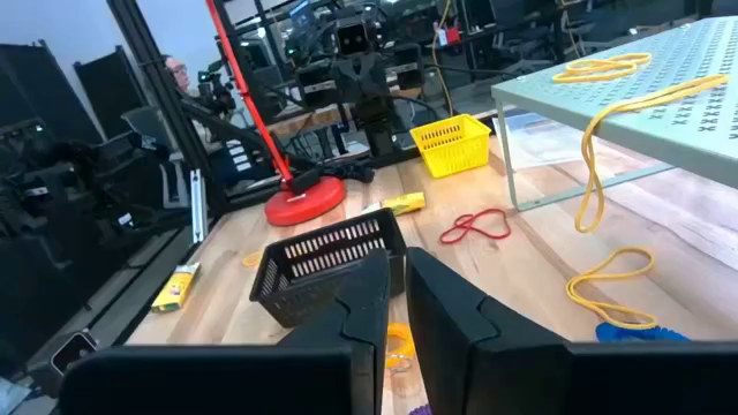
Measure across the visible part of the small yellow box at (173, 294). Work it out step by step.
Actual span ≈ 8.2 cm
Endpoints: (162, 312), (194, 264)
Span in pixels = √((194 - 162)² + (312 - 264)²) = 58 px
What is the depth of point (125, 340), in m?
0.454
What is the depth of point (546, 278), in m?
0.341
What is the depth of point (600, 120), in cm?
23.1
